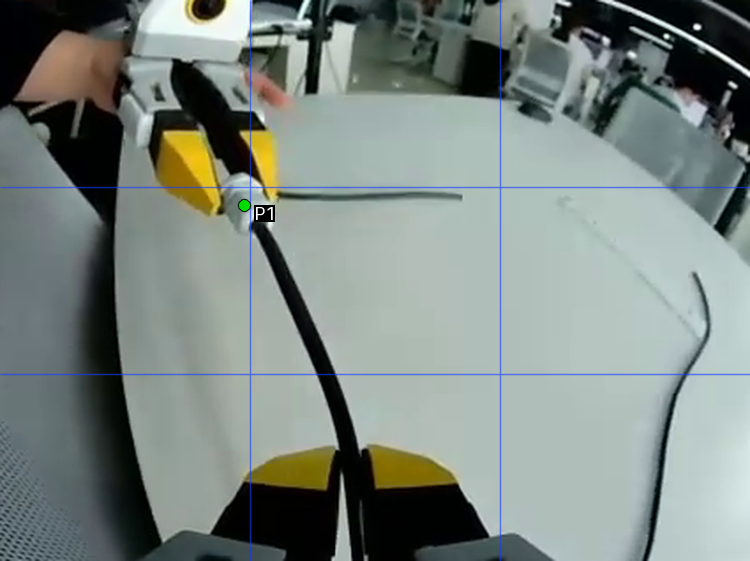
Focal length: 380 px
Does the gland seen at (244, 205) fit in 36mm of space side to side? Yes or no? Yes
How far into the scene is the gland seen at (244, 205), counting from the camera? 155mm
